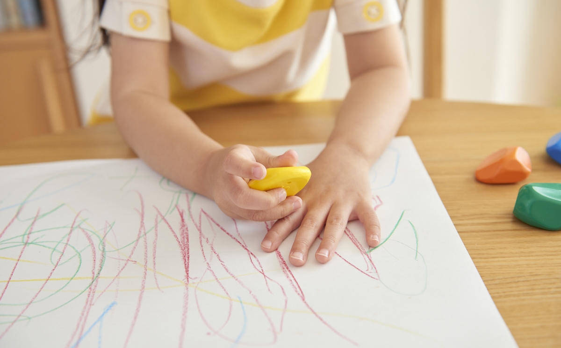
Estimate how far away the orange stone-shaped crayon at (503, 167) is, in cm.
35.1
